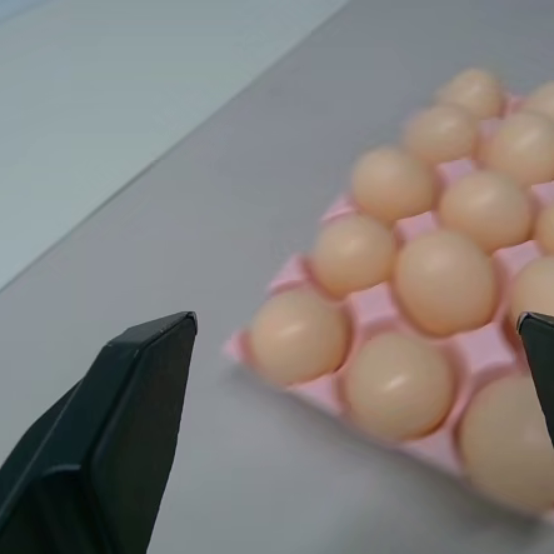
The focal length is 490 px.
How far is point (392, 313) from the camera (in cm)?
18.7
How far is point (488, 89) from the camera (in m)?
0.270
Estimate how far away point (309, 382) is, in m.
0.175
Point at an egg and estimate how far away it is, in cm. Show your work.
Pixel: (399, 380)
Edges: (353, 359), (443, 419)
Apparent span = √((443 − 353)² + (419 − 359)²) = 108 px
Real span ≈ 3.6 cm
Distance from the camera = focal length × real span ÷ apparent span = 490 × 3.6 ÷ 108 = 16.3 cm
